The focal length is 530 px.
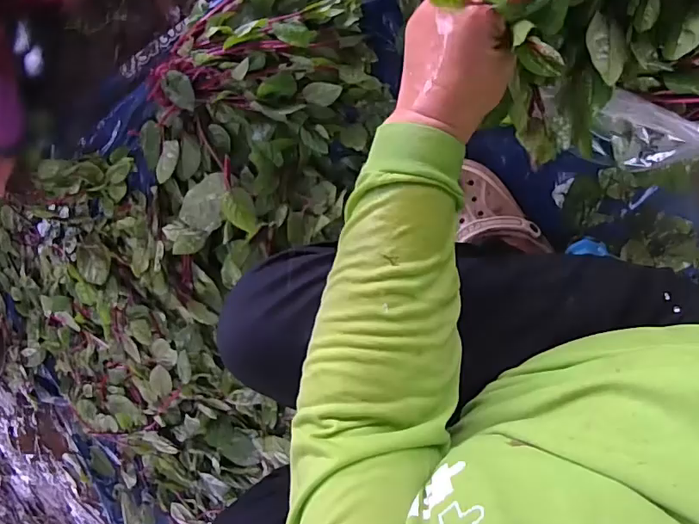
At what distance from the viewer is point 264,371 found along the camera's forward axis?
411 millimetres

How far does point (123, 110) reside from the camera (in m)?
0.926

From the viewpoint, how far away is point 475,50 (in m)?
0.306

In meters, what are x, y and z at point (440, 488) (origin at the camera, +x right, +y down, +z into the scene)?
(0.044, 0.129, 0.276)

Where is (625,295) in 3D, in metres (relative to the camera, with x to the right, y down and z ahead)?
(0.221, 0.033, 0.389)

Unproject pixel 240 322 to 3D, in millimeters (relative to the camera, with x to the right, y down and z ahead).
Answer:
(-88, 49, 413)

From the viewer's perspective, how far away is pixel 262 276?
0.424 meters

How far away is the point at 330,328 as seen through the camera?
0.333m

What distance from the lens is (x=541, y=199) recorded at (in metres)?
0.714

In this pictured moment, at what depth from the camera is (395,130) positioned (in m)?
0.337

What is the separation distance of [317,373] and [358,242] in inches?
3.44

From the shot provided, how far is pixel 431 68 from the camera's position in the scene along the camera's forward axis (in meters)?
0.327

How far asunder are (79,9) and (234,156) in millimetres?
455

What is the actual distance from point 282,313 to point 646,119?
1.171 ft

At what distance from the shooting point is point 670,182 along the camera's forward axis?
0.648m

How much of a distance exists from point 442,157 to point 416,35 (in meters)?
0.092

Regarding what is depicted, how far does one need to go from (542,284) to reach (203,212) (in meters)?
0.601
